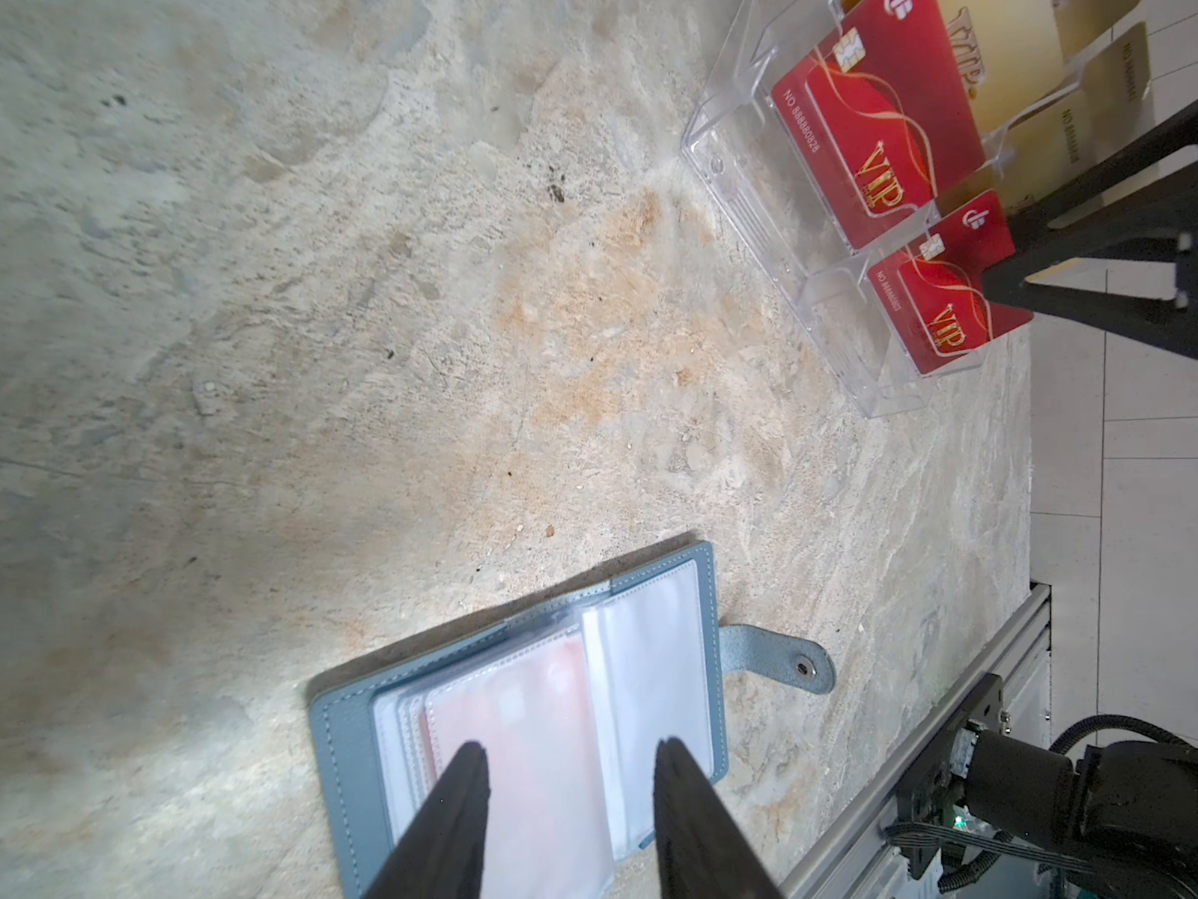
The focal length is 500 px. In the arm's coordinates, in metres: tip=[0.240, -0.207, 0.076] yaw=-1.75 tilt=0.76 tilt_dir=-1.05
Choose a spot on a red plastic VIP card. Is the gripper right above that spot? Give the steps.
Red plastic VIP card: pixel (942, 319)
Going straight down, the gripper lands at: (438, 671)
Gap right in the image: about 0.265 m
Gap up in the image: about 0.130 m
Image right, in the arm's axes = (cos(yaw), sin(yaw)) = (cos(-1.75), sin(-1.75)) = (-0.178, -0.984)
Image up, in the arm's axes = (-sin(yaw), cos(yaw)) = (0.984, -0.178)
Move = gap right * image right + gap up * image up = 0.265 * (-0.178, -0.984) + 0.130 * (0.984, -0.178) = (0.081, -0.284) m
New position = tip + move = (0.240, -0.207) + (0.081, -0.284) = (0.321, -0.491) m
Distance to move = sqrt(0.081^2 + (-0.284)^2) = 0.295 m
Lined up (within 0.02 m)? 0.295 >= 0.02, so no
